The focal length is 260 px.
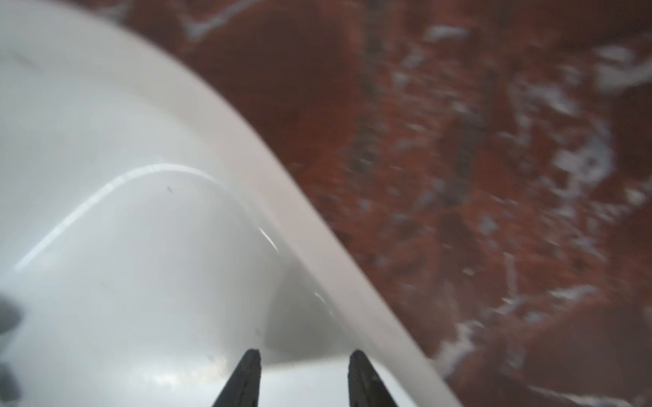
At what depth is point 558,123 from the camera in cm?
11.6

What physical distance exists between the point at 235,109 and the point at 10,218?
8.0cm

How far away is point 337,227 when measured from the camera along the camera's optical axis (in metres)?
0.103

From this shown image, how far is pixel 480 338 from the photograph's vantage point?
0.115 metres

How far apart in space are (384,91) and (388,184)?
0.109ft

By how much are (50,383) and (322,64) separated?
15.2 centimetres

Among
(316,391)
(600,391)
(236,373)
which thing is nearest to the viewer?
(236,373)

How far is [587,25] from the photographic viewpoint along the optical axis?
11.5cm

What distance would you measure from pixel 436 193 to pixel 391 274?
0.117 feet

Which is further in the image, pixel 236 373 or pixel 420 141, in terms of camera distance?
pixel 420 141

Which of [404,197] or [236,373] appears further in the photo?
[404,197]

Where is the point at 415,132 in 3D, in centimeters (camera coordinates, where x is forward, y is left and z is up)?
(10.6, -3.4, 2.6)

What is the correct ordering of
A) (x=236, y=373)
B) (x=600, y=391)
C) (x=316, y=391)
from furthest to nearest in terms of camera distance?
1. (x=600, y=391)
2. (x=316, y=391)
3. (x=236, y=373)

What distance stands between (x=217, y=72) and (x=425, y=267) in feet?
0.351

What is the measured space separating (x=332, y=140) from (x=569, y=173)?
100mm

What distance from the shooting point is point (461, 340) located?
11.3cm

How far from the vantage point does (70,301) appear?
8.3 centimetres

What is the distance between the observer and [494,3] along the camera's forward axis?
0.108m

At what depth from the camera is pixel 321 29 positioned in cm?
9.7

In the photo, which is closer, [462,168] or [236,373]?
[236,373]

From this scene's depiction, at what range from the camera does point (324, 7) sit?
9.7 cm

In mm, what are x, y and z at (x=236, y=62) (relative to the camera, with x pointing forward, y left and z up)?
(93, 33, 48)

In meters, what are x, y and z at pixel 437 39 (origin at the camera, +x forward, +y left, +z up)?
(0.105, -0.041, 0.058)
